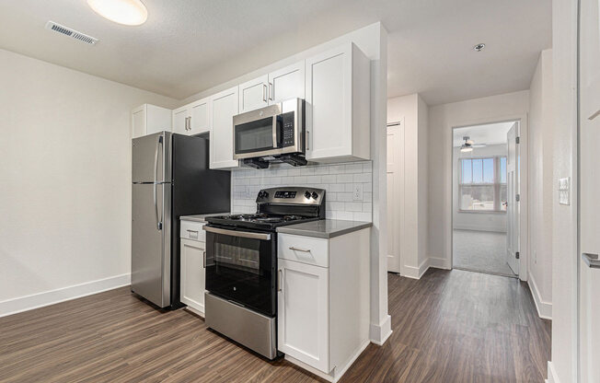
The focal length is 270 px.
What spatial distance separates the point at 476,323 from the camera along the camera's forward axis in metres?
2.46

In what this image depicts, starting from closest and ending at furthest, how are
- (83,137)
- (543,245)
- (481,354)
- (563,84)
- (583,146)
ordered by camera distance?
(583,146) < (563,84) < (481,354) < (543,245) < (83,137)

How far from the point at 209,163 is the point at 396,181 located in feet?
8.53

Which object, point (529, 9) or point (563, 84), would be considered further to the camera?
point (529, 9)

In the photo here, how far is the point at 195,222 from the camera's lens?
104 inches

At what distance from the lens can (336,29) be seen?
232 cm

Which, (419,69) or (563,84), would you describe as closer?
(563,84)

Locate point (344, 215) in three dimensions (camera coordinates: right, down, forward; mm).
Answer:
(384, 210, 2354)

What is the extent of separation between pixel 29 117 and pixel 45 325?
2.09m

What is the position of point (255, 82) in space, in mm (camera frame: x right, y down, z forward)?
(-415, -1015, 2543)

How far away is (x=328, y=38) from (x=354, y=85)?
0.77m

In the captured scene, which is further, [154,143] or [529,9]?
[154,143]

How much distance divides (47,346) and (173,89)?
10.1 feet

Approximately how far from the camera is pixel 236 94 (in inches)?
107

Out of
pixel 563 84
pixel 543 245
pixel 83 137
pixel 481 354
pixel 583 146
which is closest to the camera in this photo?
pixel 583 146

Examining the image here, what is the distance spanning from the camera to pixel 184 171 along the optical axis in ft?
9.47

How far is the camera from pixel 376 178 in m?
2.20

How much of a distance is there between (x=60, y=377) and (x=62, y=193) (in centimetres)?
206

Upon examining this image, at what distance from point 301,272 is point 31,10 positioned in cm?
284

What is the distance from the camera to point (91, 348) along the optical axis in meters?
2.09

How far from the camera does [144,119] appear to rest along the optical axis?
3.40m

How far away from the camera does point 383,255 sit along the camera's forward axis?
2.24 meters

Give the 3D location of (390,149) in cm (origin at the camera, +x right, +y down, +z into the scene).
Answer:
(134, -62, 404)
